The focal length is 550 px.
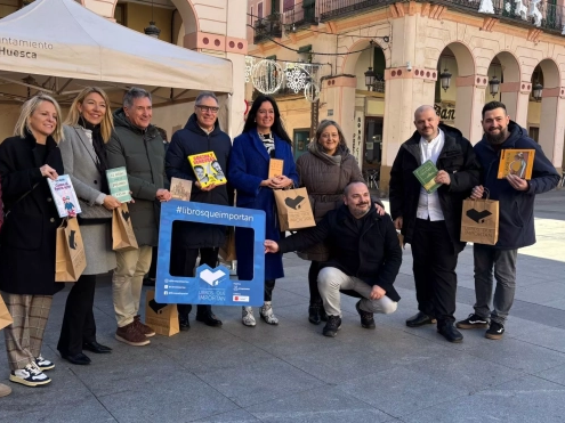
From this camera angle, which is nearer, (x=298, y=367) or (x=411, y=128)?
(x=298, y=367)

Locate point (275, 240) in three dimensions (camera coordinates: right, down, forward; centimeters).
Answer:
(-6, 25, 480)

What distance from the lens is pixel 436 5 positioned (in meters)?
18.9

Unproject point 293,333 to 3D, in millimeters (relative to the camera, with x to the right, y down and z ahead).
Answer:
(96, 1047, 4758)

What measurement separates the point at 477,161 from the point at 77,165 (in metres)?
3.28

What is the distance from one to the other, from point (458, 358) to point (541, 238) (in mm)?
7693

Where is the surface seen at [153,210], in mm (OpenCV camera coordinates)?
(-1002, -9, 4241)

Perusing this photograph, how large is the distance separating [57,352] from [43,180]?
1447mm

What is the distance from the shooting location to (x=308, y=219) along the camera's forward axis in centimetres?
460

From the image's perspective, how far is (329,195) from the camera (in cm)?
489

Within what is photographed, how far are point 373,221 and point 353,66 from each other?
17560 mm

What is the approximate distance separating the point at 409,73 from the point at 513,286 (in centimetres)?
1514

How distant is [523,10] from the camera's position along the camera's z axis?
21.7 metres

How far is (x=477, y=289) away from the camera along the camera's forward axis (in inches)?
199

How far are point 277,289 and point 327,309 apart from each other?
1.65 m

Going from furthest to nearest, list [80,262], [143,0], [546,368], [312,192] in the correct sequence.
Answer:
[143,0] > [312,192] > [546,368] > [80,262]

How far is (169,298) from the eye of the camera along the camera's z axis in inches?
163

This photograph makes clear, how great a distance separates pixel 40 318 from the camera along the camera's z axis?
3527mm

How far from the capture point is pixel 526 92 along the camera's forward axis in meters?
22.7

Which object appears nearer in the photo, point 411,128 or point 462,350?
point 462,350

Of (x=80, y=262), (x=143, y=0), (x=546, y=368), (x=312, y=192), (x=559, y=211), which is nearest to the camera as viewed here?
(x=80, y=262)

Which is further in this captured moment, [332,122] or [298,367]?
[332,122]

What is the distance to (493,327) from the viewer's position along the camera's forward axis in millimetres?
4852
